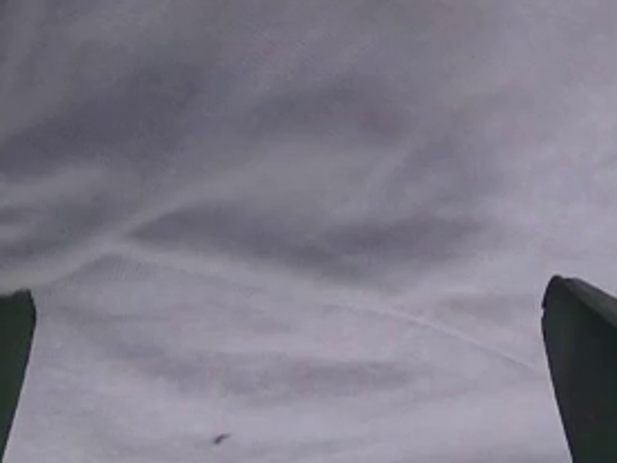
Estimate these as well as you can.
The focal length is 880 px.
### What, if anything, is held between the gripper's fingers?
Nothing visible.

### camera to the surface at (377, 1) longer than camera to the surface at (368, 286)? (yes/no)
No.

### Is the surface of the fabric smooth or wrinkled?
The fabric is wrinkled, with soft folds and creases running across it.

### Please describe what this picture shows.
The picture shows a creased, pale greyish-lavender cloth filling the view, with a small dark speck near the bottom and two dark gripper fingers at the left and right edges.

